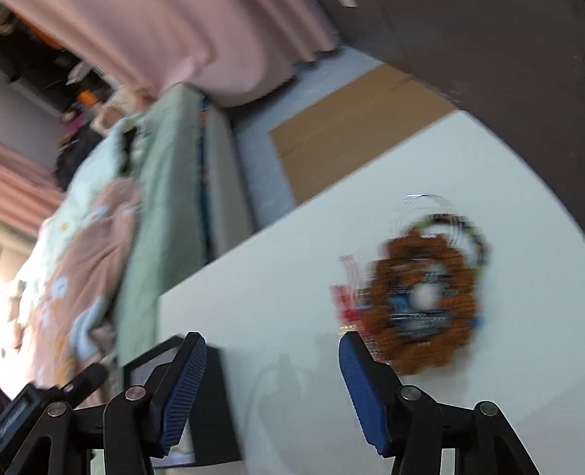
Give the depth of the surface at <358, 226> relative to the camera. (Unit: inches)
Around 9.4 inches.
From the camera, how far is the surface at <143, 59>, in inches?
About 41.8 inches from the camera.
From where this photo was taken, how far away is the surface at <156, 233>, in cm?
Around 47.3 centimeters.
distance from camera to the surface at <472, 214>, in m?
Roughly 0.184 meters from the viewpoint.
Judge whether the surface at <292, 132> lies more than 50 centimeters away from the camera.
yes
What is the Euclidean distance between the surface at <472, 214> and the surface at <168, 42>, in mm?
Close to 1484 millimeters.
